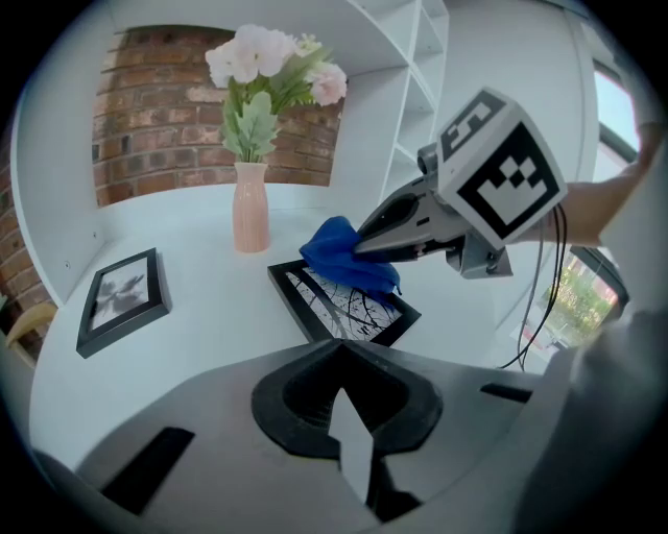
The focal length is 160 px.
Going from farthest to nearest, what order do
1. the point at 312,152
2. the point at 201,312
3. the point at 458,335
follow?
the point at 312,152, the point at 458,335, the point at 201,312

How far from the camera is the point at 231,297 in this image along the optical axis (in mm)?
148

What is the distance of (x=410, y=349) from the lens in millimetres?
134

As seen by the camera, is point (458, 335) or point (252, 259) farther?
point (252, 259)

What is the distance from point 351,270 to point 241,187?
184 mm

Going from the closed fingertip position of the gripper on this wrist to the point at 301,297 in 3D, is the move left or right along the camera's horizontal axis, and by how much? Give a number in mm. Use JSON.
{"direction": "left", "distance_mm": 44}

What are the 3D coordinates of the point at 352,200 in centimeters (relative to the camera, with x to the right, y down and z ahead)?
(5.2, -21.7, 50.5)

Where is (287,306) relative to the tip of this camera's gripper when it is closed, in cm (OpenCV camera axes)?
(-5.7, -1.3, 4.0)

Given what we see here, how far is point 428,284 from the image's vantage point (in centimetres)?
24.7

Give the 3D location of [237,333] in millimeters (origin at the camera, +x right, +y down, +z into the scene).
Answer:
(-86, 59, 117)

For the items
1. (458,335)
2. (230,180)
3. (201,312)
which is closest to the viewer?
(201,312)

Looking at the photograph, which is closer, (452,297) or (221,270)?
(221,270)

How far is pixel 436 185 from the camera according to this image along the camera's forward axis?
10.1 centimetres

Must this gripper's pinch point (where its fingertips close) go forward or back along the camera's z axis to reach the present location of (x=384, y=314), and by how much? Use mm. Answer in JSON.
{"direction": "forward", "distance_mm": 48}

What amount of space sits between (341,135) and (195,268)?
0.571 m

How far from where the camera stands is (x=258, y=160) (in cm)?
17.3

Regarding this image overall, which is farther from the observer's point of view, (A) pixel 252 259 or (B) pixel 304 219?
(B) pixel 304 219

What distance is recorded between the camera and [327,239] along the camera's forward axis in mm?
179

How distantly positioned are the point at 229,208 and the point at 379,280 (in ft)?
1.413

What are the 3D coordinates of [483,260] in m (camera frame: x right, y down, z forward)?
(0.110, -0.004, 0.093)

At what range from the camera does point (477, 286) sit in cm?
27.6

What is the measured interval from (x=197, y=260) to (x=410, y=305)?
30.6 cm

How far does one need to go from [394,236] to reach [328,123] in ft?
2.087

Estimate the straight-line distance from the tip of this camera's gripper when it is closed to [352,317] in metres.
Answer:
0.038

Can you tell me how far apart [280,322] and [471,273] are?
172 millimetres

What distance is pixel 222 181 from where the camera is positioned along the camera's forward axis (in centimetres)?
37.2

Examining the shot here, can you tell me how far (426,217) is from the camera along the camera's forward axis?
4.56 inches
